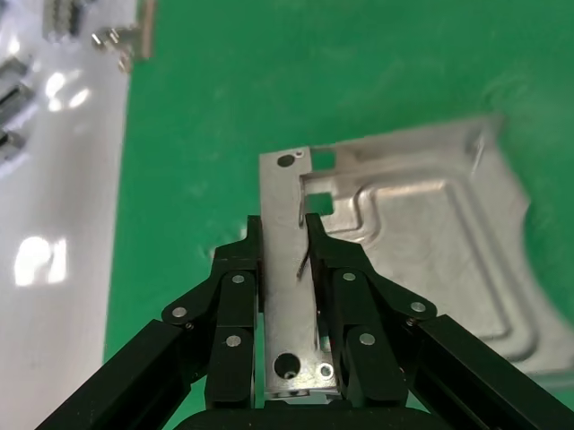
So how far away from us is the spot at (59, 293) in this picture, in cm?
43.3cm
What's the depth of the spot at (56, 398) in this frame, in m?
0.394m
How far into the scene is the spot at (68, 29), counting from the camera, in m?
0.572m
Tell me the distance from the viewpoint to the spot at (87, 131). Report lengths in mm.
501mm
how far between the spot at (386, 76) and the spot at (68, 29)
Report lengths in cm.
55.4cm
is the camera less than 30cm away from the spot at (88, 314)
nope
